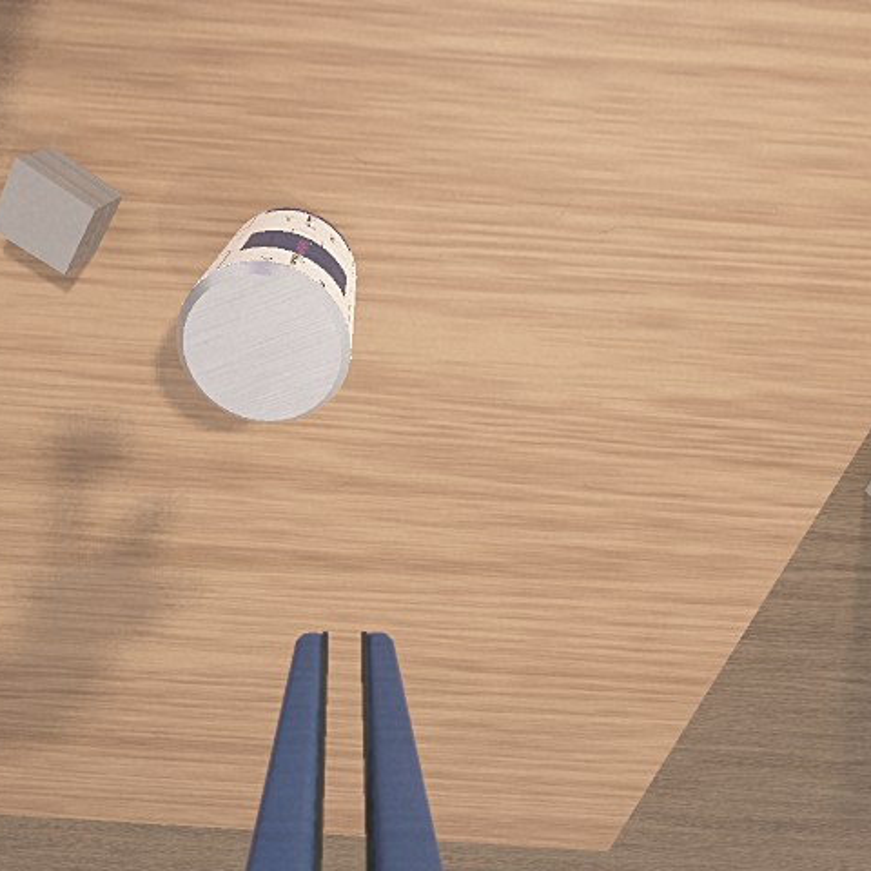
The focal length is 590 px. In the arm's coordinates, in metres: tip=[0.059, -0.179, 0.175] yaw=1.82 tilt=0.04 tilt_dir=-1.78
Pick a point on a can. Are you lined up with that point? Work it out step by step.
Can: at (273, 320)
Spot straight below the gripper: (362, 230)
Gap right in the image ≈ -0.035 m
Gap up in the image ≈ -0.011 m
Image right, in the arm's axes = (cos(yaw), sin(yaw)) = (cos(1.82), sin(1.82)) = (-0.247, 0.969)
Image up, in the arm's axes = (-sin(yaw), cos(yaw)) = (-0.969, -0.247)
Move = gap right × image right + gap up × image up = -0.035 × (-0.247, 0.969) + (-0.011) × (-0.969, -0.247) = (0.019, -0.031) m
Target = tip + move = (0.059, -0.179) + (0.019, -0.031) = (0.078, -0.210) m
Length of the move = √(0.019² + (-0.031)²) = 0.036 m
Lined up (within 0.02 m)? 0.036 ≥ 0.02, so no
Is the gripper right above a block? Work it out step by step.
Block: at (55, 209)
Spot straight below the gripper: (362, 230)
Gap right in the image ≈ -0.149 m
Gap up in the image ≈ 0.016 m
Image right, in the arm's axes = (cos(yaw), sin(yaw)) = (cos(1.82), sin(1.82)) = (-0.247, 0.969)
Image up, in the arm's axes = (-sin(yaw), cos(yaw)) = (-0.969, -0.247)
Move = gap right × image right + gap up × image up = -0.149 × (-0.247, 0.969) + 0.016 × (-0.969, -0.247) = (0.021, -0.148) m
Target = tip + move = (0.059, -0.179) + (0.021, -0.148) = (0.080, -0.327) m
Length of the move = √(0.021² + (-0.148)²) = 0.149 m
Lined up (within 0.02 m)? 0.149 ≥ 0.02, so no
